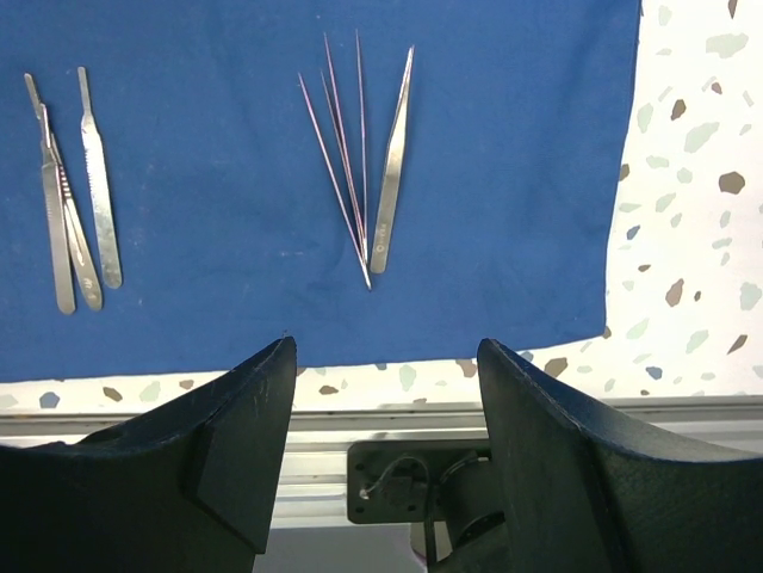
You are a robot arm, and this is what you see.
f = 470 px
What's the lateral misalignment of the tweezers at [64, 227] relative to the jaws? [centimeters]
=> Relative to the jaws, the side-to-side position of the tweezers at [64, 227] is 19.3 centimetres to the left.
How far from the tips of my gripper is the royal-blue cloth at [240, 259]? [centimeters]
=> The gap between the jaw tips and the royal-blue cloth is about 17.5 centimetres.
